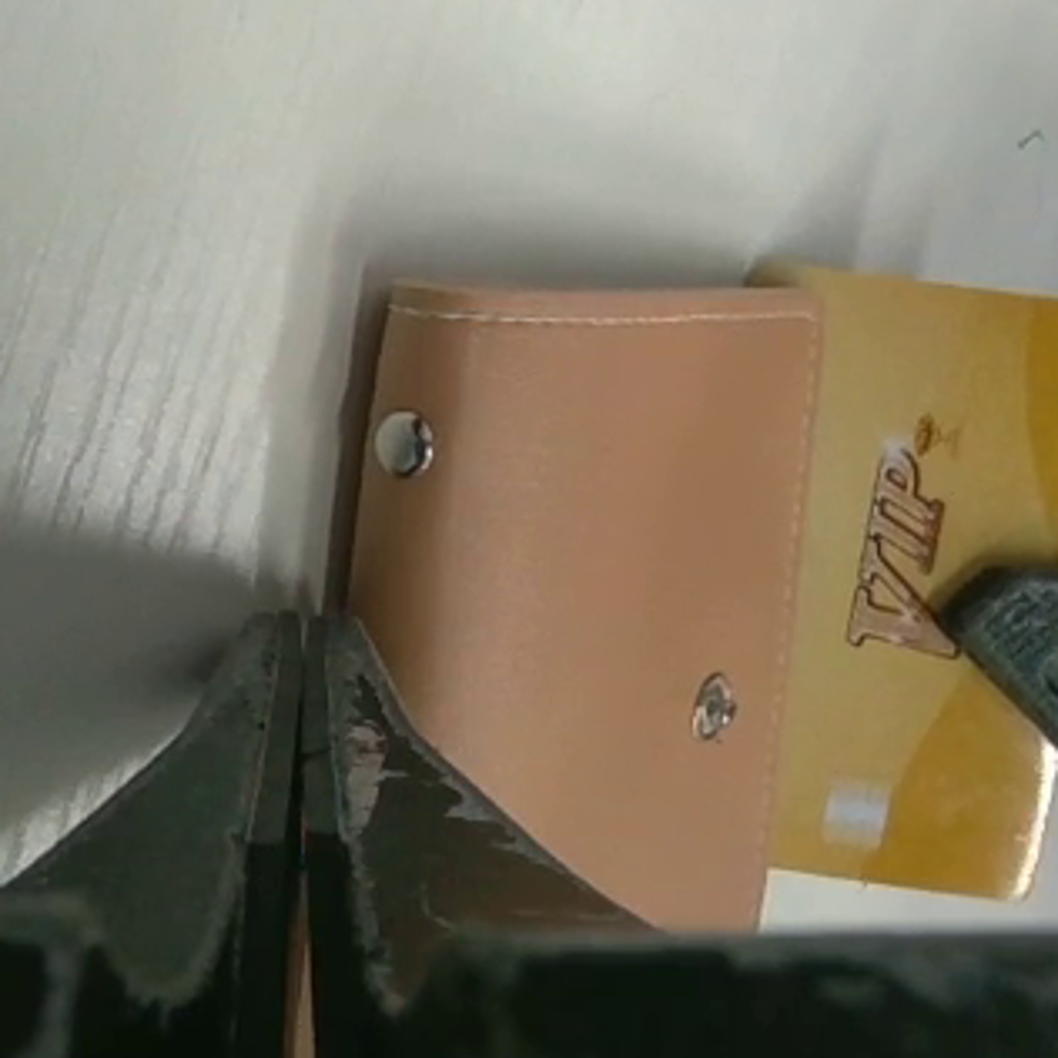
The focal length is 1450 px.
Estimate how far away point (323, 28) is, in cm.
13.8
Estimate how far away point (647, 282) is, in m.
0.18
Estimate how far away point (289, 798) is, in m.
0.10
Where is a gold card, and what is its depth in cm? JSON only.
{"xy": [962, 500], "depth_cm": 19.2}
